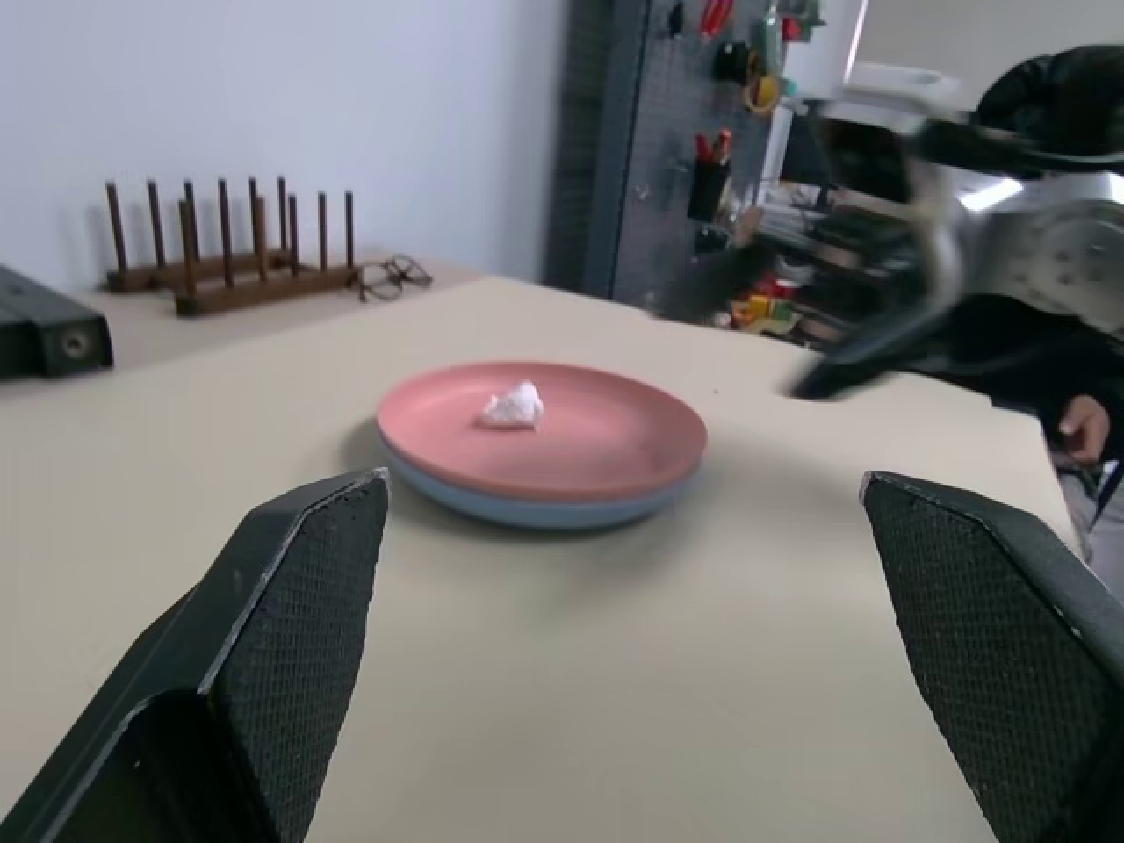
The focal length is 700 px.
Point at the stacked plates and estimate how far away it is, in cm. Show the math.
Position in the image: (538, 457)
Edge pixels: (382, 439), (703, 452)
Span in pixels = sqrt((703 - 382)^2 + (452 - 439)^2) = 321 px
True span: about 17.8 cm
Depth = focal length * true span / span in pixels = 700 * 17.8 / 321 = 38.8 cm
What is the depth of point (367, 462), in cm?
39.9
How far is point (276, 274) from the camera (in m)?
0.766
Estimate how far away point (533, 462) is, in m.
0.413
